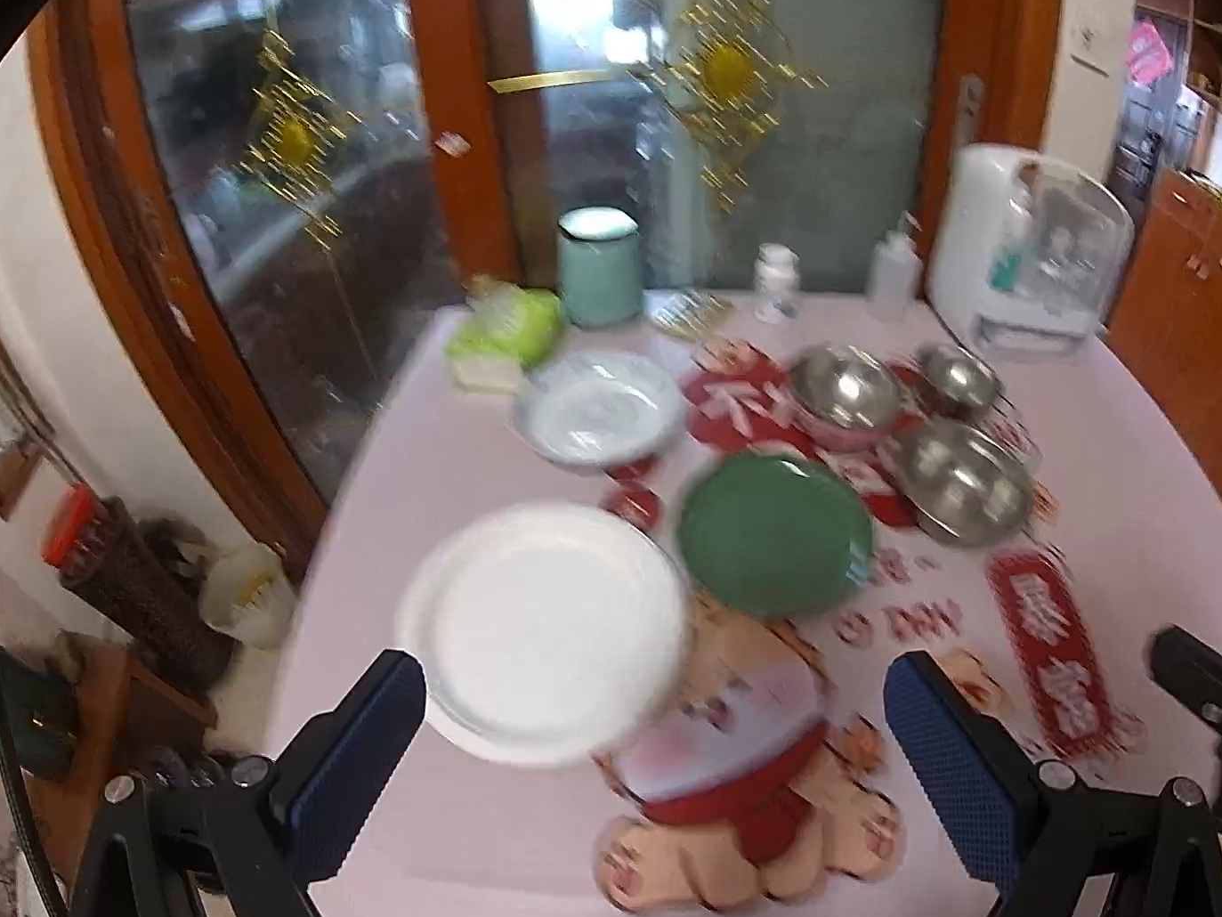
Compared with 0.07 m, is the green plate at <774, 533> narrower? no
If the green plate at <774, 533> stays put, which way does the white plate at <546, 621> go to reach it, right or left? right
